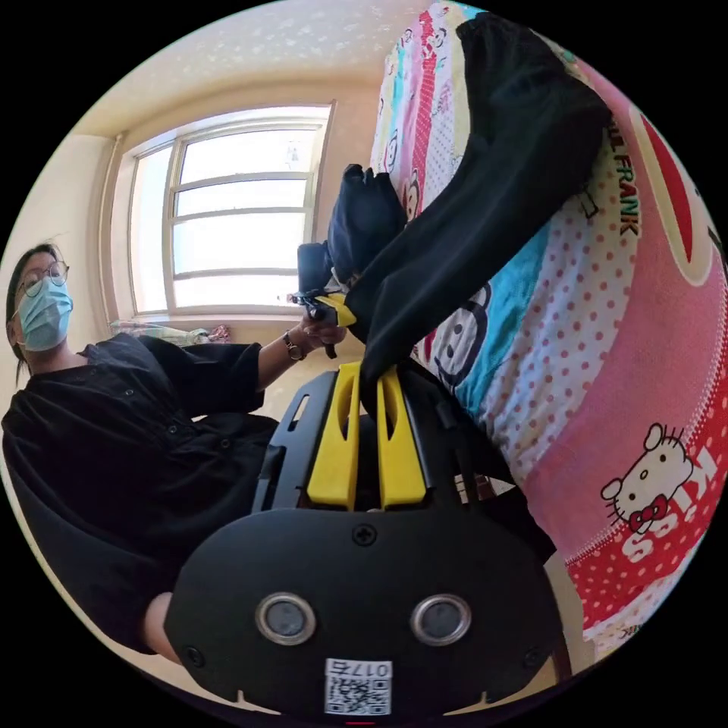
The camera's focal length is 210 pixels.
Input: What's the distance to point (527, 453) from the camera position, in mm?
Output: 144
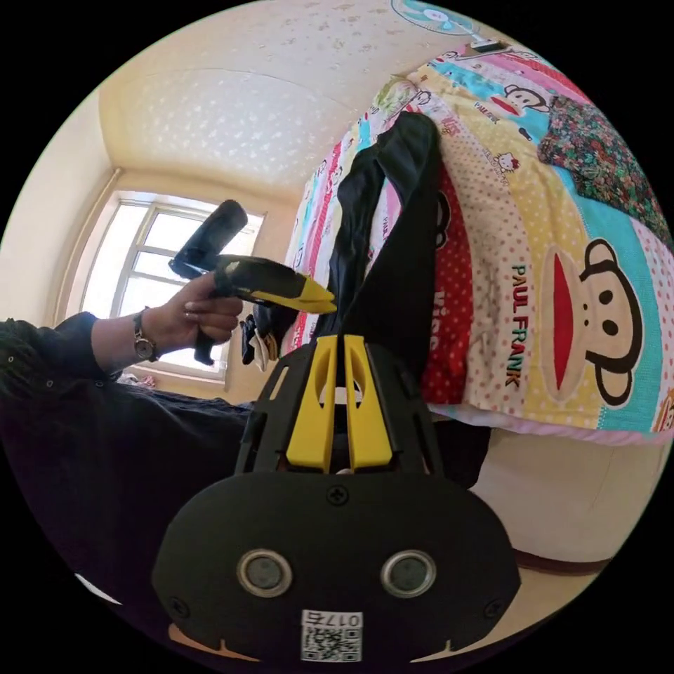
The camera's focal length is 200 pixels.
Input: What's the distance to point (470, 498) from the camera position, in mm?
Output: 39
